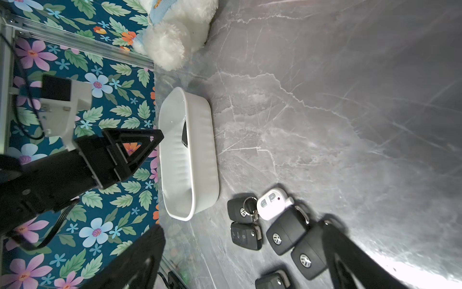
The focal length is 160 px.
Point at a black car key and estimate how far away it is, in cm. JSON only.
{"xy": [246, 233], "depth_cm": 25.1}
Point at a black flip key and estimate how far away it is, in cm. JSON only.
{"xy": [246, 216], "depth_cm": 25.1}
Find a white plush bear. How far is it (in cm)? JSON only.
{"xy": [174, 36], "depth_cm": 24.9}
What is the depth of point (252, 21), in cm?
26.2
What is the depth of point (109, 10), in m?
0.48
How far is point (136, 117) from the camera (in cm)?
68.0
